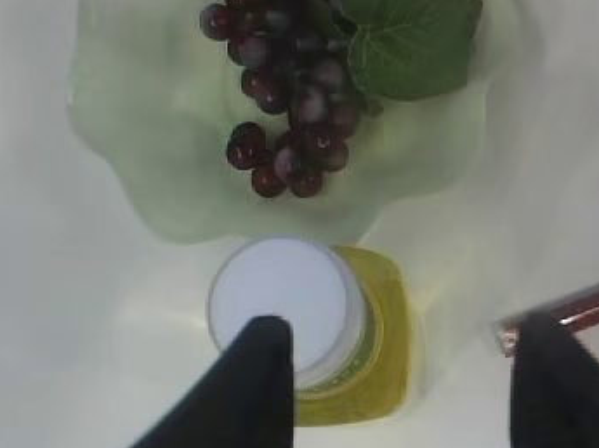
### So how far away from us is the point at column 419, row 200 in this picture?
A. 0.438 metres
B. 0.877 metres
C. 0.109 metres
D. 0.218 metres
A

### So how far away from us is the point at column 221, row 6 in this picture?
A. 0.436 metres
B. 0.917 metres
C. 4.049 metres
D. 1.926 metres
A

### So how far away from us is the point at column 351, row 311 in this picture?
A. 0.068 metres
B. 0.125 metres
C. 0.230 metres
C

### So how far away from us is the point at column 382, row 433 in this picture?
A. 0.282 metres
B. 0.192 metres
C. 0.414 metres
D. 0.608 metres
C

### So how far away from us is the point at column 513, row 16 in this picture?
A. 0.244 metres
B. 0.402 metres
B

